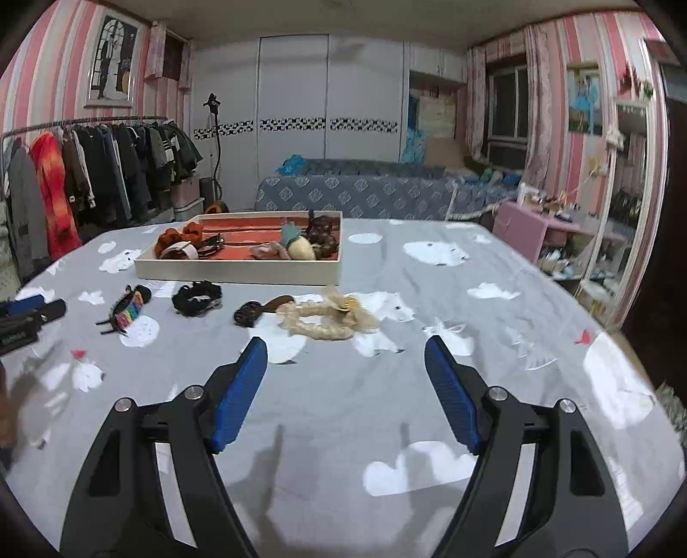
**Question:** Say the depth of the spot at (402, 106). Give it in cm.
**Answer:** 301.5 centimeters

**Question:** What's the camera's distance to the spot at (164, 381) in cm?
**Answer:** 18.0 centimeters

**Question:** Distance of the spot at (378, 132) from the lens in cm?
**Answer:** 319.2 centimeters

